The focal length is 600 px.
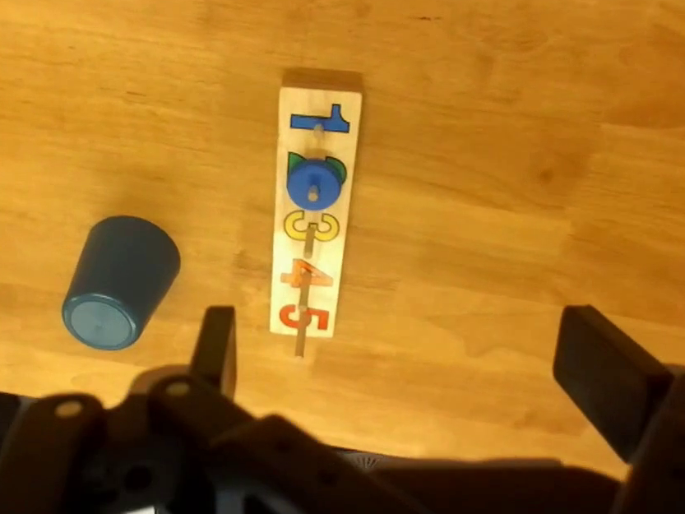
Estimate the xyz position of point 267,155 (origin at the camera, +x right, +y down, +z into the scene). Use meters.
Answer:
(-0.054, -0.073, 0.429)

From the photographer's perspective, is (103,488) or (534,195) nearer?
(103,488)

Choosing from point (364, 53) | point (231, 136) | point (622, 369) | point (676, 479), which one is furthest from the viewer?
point (231, 136)

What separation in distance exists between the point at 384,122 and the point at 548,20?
114 millimetres

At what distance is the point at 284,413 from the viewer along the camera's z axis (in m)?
0.591

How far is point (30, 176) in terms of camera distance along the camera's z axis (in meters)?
0.442

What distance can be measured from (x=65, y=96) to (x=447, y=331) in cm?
35.2

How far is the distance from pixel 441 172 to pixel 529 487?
1.172 ft

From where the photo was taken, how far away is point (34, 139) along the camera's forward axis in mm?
424

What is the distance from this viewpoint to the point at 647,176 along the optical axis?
0.435 m

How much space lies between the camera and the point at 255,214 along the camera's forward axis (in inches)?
18.04

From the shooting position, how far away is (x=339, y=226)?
0.451 m

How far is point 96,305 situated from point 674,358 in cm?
46.9

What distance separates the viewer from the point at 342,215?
1.458 ft

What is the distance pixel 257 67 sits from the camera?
39.2cm

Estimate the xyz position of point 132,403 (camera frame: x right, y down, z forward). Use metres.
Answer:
(-0.041, 0.029, 0.114)

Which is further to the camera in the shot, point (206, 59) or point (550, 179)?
point (550, 179)
